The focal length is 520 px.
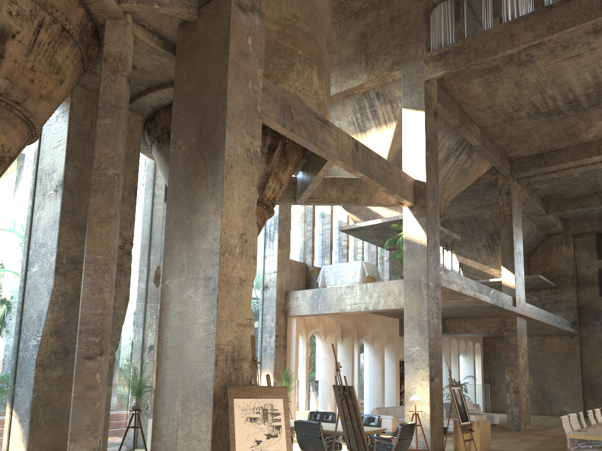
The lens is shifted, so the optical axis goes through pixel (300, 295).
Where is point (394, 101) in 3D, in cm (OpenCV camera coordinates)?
(251, -518, 1381)

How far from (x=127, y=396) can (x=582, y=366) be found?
30.5 m

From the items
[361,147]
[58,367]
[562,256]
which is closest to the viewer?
[58,367]

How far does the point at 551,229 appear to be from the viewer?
2476cm

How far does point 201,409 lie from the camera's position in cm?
583

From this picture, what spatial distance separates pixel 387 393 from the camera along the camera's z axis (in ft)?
62.8

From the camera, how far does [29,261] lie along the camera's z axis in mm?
8625

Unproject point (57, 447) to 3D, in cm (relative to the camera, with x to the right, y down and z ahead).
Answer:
(-385, 242, 817)

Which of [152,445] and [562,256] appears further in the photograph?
[562,256]

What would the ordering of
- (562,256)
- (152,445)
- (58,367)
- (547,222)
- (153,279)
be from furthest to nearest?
1. (562,256)
2. (547,222)
3. (153,279)
4. (58,367)
5. (152,445)

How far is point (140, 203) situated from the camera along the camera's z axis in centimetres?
4617

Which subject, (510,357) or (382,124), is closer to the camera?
(382,124)

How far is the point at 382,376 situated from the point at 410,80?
9.86 meters

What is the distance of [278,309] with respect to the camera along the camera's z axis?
14.6m

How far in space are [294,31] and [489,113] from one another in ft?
26.9

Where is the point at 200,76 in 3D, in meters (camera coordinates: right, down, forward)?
(-1.31, -2.84, 6.70)

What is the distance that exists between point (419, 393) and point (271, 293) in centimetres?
522

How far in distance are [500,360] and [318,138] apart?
68.3 feet

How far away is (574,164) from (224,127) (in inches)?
592

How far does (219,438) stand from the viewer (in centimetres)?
576

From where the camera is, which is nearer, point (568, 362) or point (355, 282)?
point (355, 282)

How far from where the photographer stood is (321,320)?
16.3 metres

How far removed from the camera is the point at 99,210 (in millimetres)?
6526
